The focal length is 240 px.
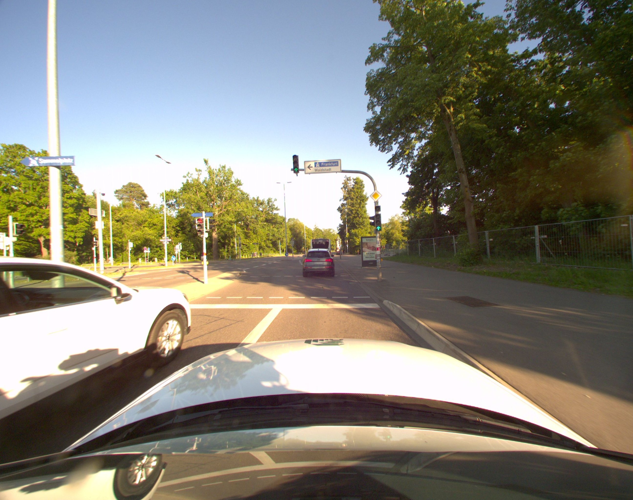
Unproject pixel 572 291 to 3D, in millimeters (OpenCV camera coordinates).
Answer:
(6558, 1108, 6167)

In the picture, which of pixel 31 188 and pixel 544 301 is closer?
pixel 544 301

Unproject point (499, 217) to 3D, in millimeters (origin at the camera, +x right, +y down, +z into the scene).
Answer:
(11444, -1980, 15192)

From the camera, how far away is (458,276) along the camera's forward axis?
33.4 feet

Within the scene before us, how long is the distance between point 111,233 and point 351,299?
61658 mm

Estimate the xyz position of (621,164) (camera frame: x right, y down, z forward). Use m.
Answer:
(11.38, -3.12, 8.95)

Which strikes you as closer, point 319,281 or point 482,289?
point 482,289

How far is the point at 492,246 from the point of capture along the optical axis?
1598 centimetres

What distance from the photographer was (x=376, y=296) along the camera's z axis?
7812 mm

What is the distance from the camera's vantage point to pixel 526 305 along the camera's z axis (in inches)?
202

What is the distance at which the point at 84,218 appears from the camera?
45498mm

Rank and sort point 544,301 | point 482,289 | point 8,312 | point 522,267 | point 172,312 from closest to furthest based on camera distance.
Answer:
point 8,312, point 172,312, point 544,301, point 482,289, point 522,267

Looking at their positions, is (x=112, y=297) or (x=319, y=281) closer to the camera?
(x=112, y=297)

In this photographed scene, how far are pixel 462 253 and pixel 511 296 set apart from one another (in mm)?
7884

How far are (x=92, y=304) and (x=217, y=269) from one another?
786 inches

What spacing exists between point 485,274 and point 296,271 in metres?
11.5

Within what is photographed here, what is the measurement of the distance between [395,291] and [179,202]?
193 ft

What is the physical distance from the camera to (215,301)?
7205mm

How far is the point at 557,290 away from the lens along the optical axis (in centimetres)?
632

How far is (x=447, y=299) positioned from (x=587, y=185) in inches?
499

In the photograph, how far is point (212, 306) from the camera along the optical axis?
21.5 feet

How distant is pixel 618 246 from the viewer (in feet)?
30.7

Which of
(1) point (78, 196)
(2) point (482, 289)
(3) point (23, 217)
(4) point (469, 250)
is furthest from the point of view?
(1) point (78, 196)
